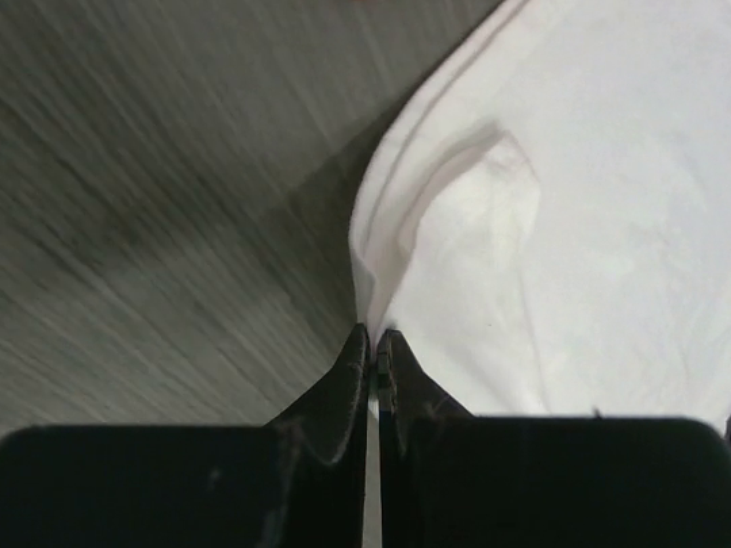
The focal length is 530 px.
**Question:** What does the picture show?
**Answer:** A dark two-fingered gripper is at the edge of a piece of white fabric lying on a grey, streaked surface.

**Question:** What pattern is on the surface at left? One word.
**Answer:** Streaked

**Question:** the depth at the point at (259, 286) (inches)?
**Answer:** 7.2 inches.

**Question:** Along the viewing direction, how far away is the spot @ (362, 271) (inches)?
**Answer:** 7.5 inches.

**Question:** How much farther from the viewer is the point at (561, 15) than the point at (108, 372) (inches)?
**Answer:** 2.0 inches.

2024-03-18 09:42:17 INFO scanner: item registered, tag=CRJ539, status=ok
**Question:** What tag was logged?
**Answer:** The logged tag is CRJ539.

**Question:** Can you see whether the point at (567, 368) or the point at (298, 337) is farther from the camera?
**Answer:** The point at (567, 368).

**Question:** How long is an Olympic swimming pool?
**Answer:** 50 metres

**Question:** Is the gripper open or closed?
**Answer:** The gripper is nearly closed, with its fingertips pinching the white fabric.

